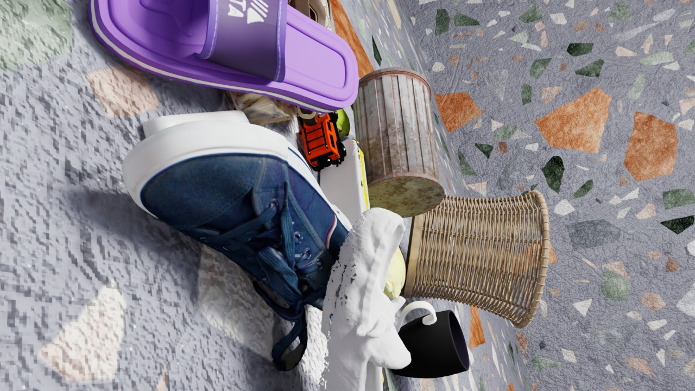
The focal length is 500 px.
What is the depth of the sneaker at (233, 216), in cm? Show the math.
Edge pixels: (129, 152), (303, 355)
Actual span parallel to the image plane ≈ 21.4 cm
Apparent span = √((303 - 129)² + (355 - 152)²) = 267 px
Distance = focal length · actual span / apparent span = 500 · 21.4 / 267 = 40.1 cm
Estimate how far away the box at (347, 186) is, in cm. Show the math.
Edge pixels: (343, 141), (353, 223)
Actual span parallel to the image plane ≈ 10.7 cm
Apparent span = √((353 - 343)² + (223 - 141)²) = 83 px
Distance = focal length · actual span / apparent span = 500 · 10.7 / 83 = 64.5 cm
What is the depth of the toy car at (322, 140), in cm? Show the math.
Edge pixels: (305, 110), (319, 171)
Actual span parallel to the image plane ≈ 8.4 cm
Apparent span = √((319 - 305)² + (171 - 110)²) = 63 px
Distance = focal length · actual span / apparent span = 500 · 8.4 / 63 = 66.7 cm
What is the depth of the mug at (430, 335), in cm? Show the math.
Edge pixels: (391, 369), (468, 369)
Actual span parallel to the image plane ≈ 10.5 cm
Apparent span = 468 - 391 = 77 px
Distance = focal length · actual span / apparent span = 500 · 10.5 / 77 = 68.2 cm
